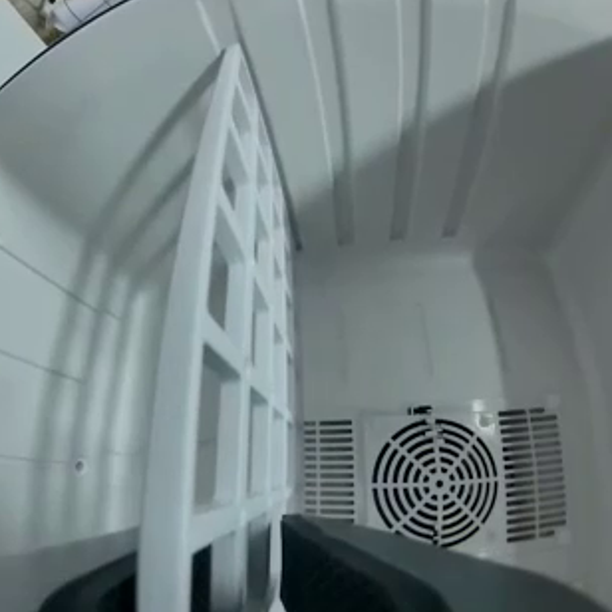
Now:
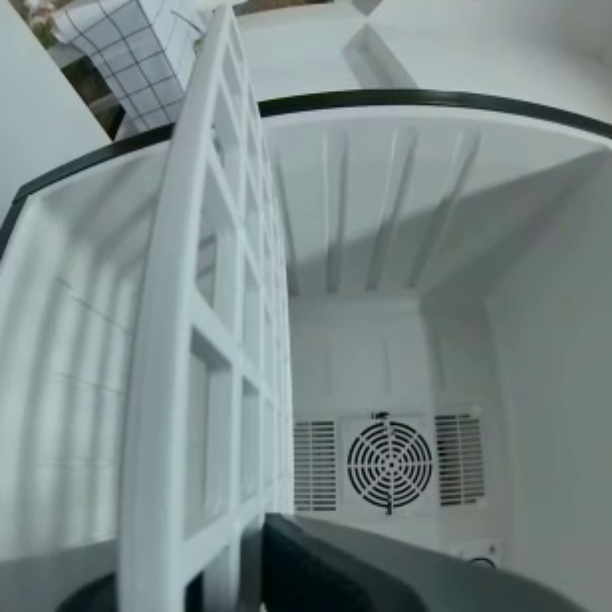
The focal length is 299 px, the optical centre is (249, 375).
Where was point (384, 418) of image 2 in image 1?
[426, 413]
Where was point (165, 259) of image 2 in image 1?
moved
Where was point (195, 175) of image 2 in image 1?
moved
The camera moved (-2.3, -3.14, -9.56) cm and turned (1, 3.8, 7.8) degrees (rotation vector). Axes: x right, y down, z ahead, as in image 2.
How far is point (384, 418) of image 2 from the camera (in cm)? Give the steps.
Same point in image 1: (426, 413)
Lens distortion: too large to triangulate
Estimated depth ≈ 27.6 cm
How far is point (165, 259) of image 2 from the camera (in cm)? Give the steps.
Same point in image 1: it moved, so can't triangulate
Estimated depth ≈ 5.9 cm
